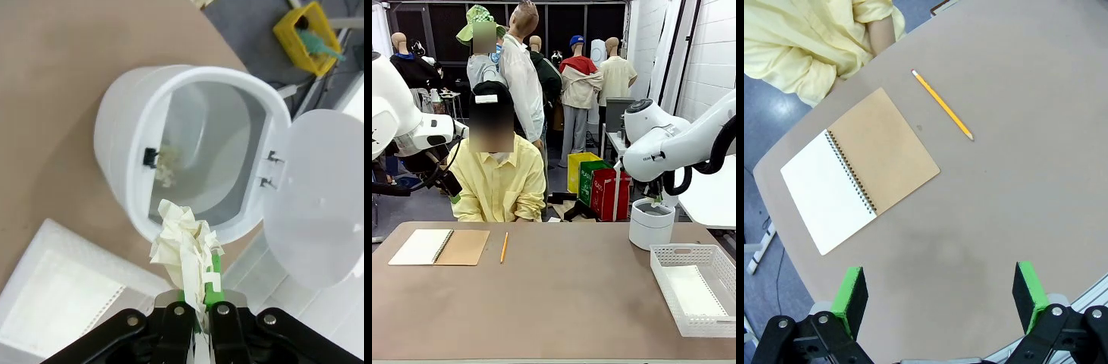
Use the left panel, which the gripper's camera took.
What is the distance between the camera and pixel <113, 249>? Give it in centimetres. 34.3 centimetres
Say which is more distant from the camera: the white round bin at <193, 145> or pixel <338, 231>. the white round bin at <193, 145>
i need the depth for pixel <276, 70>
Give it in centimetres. 141.7 centimetres
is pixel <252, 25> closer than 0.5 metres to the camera no
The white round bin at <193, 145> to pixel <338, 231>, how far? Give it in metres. 0.213 metres
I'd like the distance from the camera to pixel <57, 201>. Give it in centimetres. 29.1 centimetres
